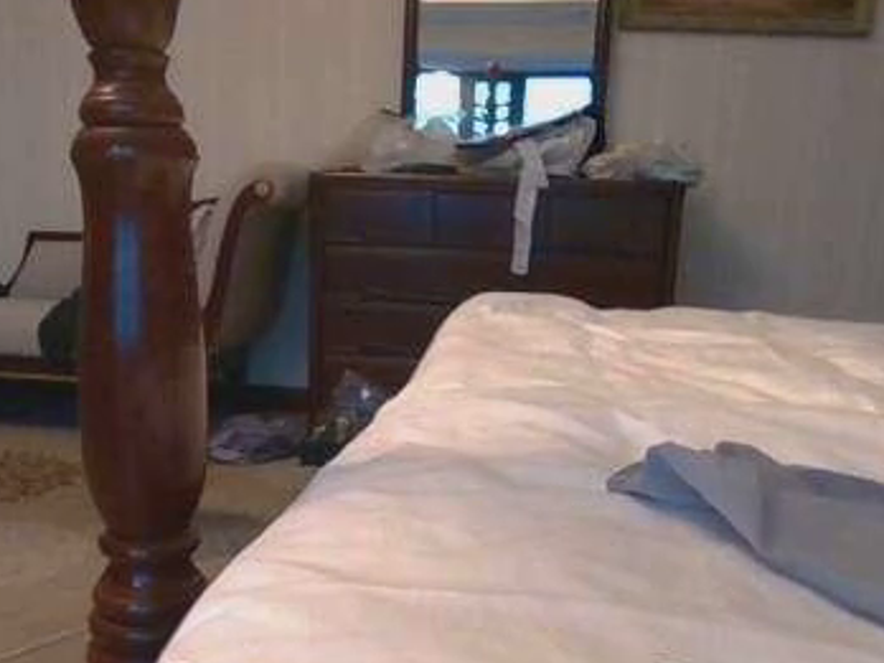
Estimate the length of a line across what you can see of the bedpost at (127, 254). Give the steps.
Real span ~ 7.5 cm
Edge pixels: (84, 256), (191, 253)
Span in pixels = sqrt((191 - 84)**2 + (256 - 253)**2) = 107 px
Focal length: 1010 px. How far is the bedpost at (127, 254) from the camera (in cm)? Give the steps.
Distance from the camera = focal length * real span / span in pixels = 1010 * 7.5 / 107 = 70.8 cm
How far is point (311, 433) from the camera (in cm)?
328.8
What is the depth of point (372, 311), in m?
3.268
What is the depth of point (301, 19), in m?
3.537
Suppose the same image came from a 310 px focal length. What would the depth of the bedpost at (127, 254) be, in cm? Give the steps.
Distance from the camera = focal length * real span / span in pixels = 310 * 7.5 / 107 = 21.7 cm
